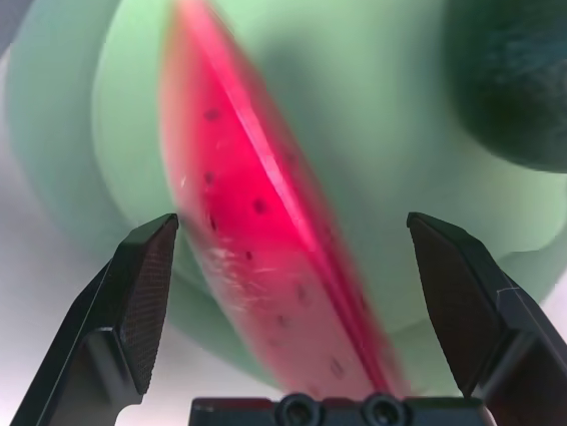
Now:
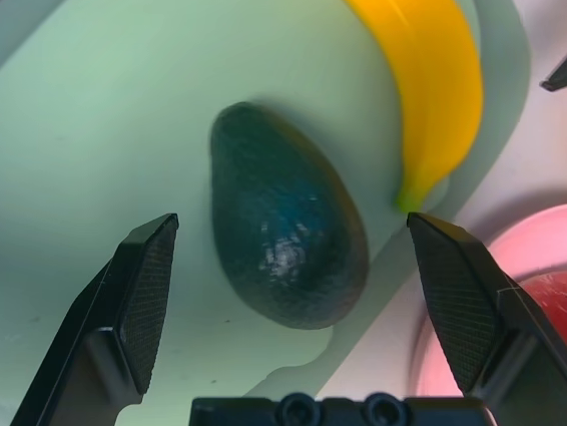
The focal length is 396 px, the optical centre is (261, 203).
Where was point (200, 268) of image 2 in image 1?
[430, 141]
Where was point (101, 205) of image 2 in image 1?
[315, 71]
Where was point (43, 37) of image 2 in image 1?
out of view
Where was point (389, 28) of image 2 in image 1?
out of view
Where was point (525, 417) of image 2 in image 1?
on the gripper
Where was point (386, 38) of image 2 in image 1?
out of view
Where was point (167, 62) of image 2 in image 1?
out of view
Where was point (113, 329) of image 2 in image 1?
on the gripper
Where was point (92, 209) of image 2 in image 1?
[305, 76]
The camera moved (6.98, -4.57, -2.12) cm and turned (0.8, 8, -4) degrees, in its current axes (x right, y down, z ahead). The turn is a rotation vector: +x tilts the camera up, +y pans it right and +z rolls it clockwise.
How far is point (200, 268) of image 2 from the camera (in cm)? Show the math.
Same point in image 1: (430, 141)
Lens distortion: small
With the camera's turn undone = (430, 141) rotated by (-0.8, -8, 4) degrees = (371, 159)
Shift in x = 371 - 200 = 171 px
Pixels from centre = 371 - 261 = 110 px
Depth = (focal length * move right - pixels from centre * move ahead) / shift = (396 * 6.98 - 110 * (-2.12)) / 171 = (2764.08 - (-233.2)) / 171 = 2997.28 / 171 = 17.5 cm
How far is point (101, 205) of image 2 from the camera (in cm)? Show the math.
Same point in image 1: (315, 71)
Lens distortion: small
With the camera's turn undone = (315, 71) rotated by (-0.8, -8, 4) degrees = (268, 81)
Shift in x = 268 - 101 = 167 px
Pixels from centre = 268 - 261 = 7 px
Depth = (focal length * move right - pixels from centre * move ahead) / shift = (396 * 6.98 - 7 * (-2.12)) / 167 = (2764.08 - (-14.84)) / 167 = 2778.92 / 167 = 16.6 cm
